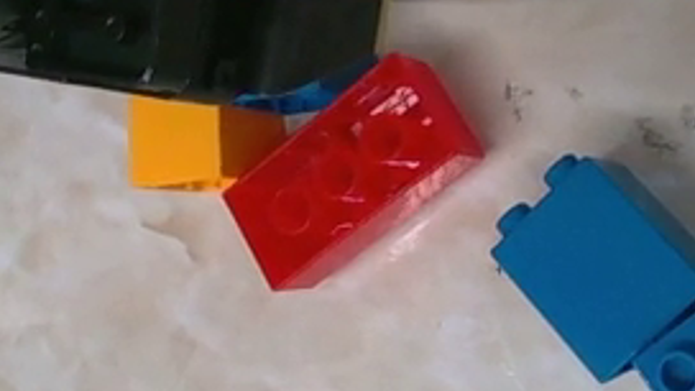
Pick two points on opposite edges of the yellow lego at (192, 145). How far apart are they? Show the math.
Actual span ≈ 4.0 cm
Edges: (129, 141), (271, 150)
Apparent span = sqrt((271 - 129)^2 + (150 - 141)^2) = 142 px
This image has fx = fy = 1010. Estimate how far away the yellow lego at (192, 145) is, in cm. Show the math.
Distance from the camera = focal length * actual span / apparent span = 1010 * 4.0 / 142 = 28.5 cm
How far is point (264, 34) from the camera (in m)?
0.201
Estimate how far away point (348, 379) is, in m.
0.277
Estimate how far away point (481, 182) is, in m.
0.264
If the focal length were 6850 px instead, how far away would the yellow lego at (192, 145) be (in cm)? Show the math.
Distance from the camera = focal length * actual span / apparent span = 6850 * 4.0 / 142 = 193.0 cm
